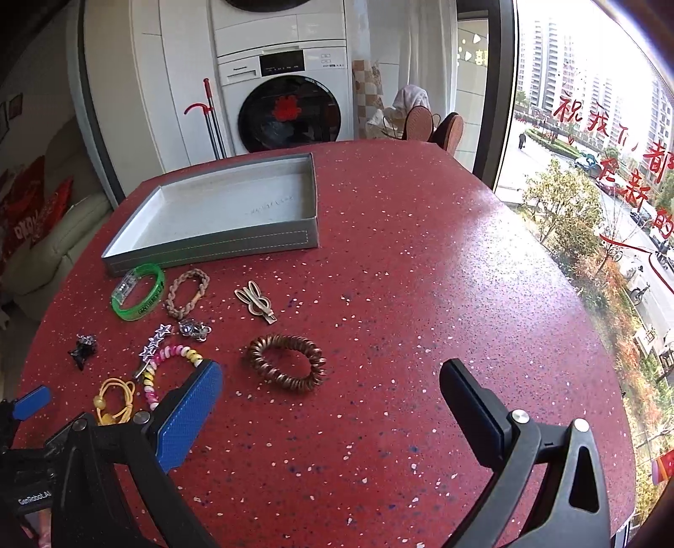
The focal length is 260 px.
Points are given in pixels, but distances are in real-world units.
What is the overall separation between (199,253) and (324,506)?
0.257 m

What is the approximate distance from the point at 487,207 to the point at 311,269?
0.271 meters

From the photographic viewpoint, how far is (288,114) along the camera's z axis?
3.288 ft

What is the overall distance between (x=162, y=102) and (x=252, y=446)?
132.0 cm

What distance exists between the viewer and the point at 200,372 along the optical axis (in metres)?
0.092

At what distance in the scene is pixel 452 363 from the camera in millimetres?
94

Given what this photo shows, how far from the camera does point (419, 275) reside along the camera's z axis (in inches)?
9.11

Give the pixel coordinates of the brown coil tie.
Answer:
[289,362]

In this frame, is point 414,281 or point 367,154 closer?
point 414,281

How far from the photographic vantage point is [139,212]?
1.057 feet

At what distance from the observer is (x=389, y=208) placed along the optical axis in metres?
0.314

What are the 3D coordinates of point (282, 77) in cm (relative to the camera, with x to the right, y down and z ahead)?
(-21.3, -93.8, 86.2)

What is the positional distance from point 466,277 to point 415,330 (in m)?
0.085

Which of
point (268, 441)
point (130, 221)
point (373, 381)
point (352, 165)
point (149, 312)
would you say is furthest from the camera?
point (352, 165)

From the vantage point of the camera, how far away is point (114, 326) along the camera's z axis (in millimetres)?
209

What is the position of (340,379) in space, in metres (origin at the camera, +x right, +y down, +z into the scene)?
(0.008, 0.063, 0.171)

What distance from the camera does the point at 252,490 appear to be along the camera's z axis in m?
0.119

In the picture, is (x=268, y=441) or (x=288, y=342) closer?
(x=268, y=441)
